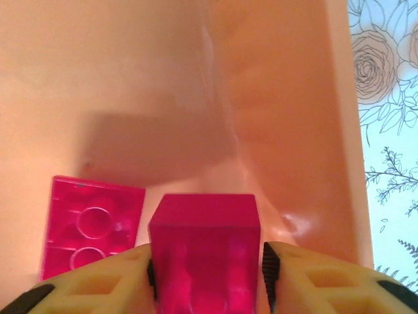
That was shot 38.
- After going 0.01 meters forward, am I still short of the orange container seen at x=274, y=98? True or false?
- true
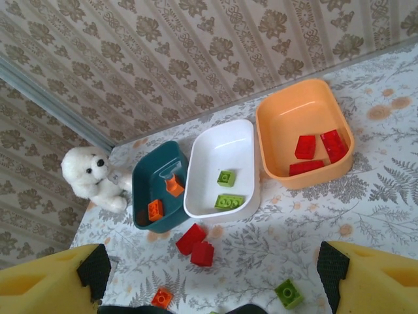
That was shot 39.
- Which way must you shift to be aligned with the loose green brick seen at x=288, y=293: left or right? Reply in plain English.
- Looks like right.
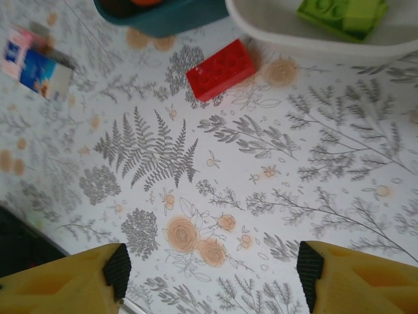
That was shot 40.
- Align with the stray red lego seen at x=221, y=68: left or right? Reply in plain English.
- Right, I think.
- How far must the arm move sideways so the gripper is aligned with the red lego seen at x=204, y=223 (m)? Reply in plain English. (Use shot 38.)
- Best guess: 0.003 meters left.
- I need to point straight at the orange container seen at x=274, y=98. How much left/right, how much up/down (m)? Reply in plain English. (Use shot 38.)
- Move 0.022 meters right and 0.052 meters up.
